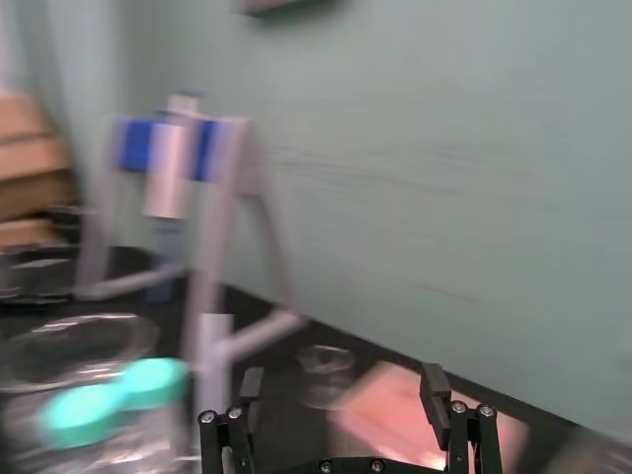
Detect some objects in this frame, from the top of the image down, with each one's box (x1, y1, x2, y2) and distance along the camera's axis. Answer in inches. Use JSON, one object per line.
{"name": "brown cardboard box", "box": [0, 94, 52, 143], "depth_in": 60.3}
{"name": "white and blue stand", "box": [76, 96, 306, 413], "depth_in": 15.6}
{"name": "brown cardboard box", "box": [0, 137, 69, 187], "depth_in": 60.6}
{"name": "brown cardboard box", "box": [0, 171, 76, 221], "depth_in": 62.2}
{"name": "brown cardboard box", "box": [0, 219, 58, 249], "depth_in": 59.8}
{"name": "clear plastic container", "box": [298, 345, 355, 410], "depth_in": 14.5}
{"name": "clear plastic container", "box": [117, 358, 188, 474], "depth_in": 9.1}
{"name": "pink box", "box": [330, 363, 528, 473], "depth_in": 12.1}
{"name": "clear plastic container", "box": [32, 384, 125, 474], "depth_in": 7.7}

